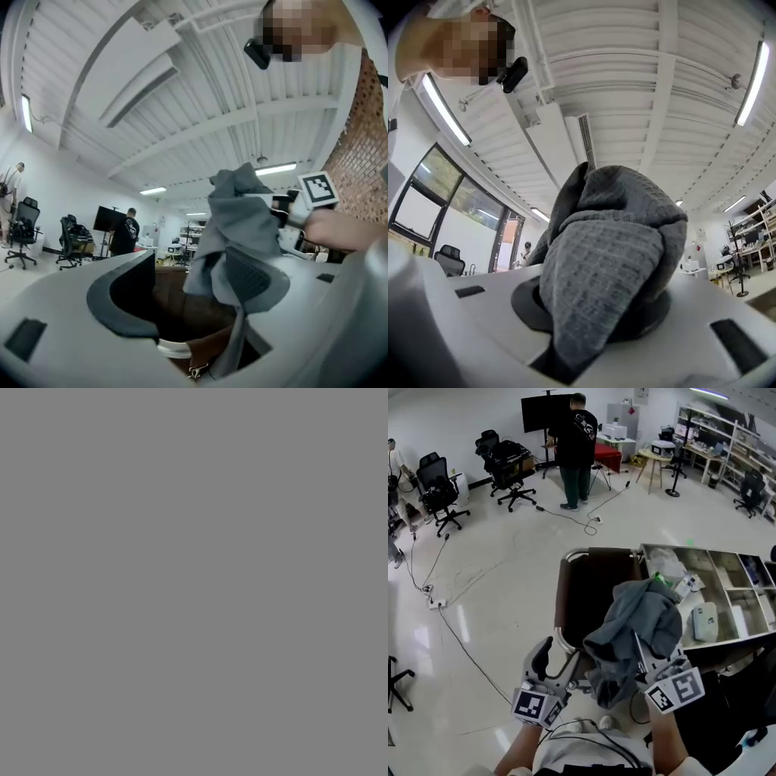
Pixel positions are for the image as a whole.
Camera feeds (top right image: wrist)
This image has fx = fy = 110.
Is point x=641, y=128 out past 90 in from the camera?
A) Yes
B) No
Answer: B) No
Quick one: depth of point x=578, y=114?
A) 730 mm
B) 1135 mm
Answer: B) 1135 mm
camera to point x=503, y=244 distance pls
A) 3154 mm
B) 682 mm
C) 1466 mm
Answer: A) 3154 mm
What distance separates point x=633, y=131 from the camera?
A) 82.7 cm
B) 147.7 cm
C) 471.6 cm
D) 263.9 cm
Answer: B) 147.7 cm
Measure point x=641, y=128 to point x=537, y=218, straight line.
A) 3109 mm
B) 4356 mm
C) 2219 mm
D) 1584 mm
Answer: B) 4356 mm
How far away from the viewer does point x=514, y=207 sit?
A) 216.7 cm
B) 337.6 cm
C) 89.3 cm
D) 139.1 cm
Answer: B) 337.6 cm
